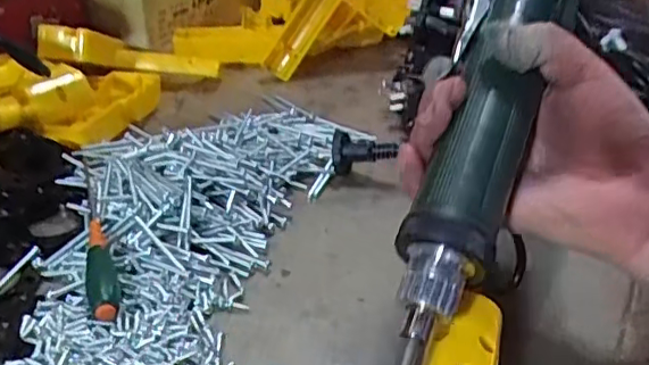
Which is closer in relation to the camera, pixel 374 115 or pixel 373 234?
pixel 373 234

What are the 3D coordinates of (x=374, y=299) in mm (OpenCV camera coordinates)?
(30, 70, 379)

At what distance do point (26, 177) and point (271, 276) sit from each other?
183 mm

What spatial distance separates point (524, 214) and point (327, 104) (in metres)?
0.368

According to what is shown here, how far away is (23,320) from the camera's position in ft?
1.177

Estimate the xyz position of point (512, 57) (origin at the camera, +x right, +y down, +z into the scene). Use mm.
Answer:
(80, -54, 273)

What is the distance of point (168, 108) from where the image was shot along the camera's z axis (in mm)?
615

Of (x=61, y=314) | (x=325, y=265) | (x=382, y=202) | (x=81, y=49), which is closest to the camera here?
(x=61, y=314)

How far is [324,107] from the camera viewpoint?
636mm

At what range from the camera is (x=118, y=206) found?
1.378 feet

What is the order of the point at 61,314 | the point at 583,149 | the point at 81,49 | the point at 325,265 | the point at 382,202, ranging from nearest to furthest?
the point at 583,149 → the point at 61,314 → the point at 325,265 → the point at 382,202 → the point at 81,49

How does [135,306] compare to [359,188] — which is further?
[359,188]

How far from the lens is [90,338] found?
344mm

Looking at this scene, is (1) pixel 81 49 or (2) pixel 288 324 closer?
(2) pixel 288 324

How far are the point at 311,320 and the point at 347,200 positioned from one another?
0.421ft

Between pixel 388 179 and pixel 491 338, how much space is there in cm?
21.8

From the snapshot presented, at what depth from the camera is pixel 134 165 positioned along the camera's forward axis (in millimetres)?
448

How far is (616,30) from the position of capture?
0.488 metres

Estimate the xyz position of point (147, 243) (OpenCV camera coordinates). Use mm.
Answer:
(-109, 38, 393)

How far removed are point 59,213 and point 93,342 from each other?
13.4 cm

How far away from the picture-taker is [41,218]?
43.8 cm

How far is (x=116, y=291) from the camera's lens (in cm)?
36.0

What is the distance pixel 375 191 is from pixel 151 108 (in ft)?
0.796
